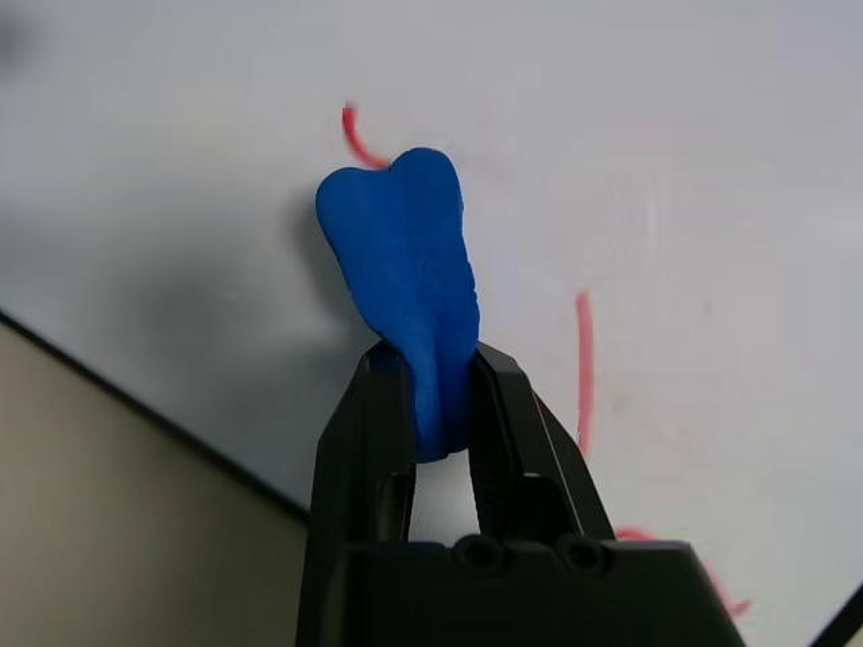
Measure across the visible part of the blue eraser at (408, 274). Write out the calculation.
Real span ≈ 6.5 cm
Endpoints: (381, 172), (457, 450)
Apparent span = √((457 - 381)² + (450 - 172)²) = 288 px
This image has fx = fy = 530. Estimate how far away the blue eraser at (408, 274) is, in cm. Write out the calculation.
Distance from the camera = focal length · real span / apparent span = 530 · 6.5 / 288 = 12.0 cm
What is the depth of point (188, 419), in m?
0.16
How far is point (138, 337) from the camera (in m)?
0.16
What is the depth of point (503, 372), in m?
0.11
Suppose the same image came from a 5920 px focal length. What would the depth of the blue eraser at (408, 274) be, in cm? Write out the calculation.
Distance from the camera = focal length · real span / apparent span = 5920 · 6.5 / 288 = 133.6 cm
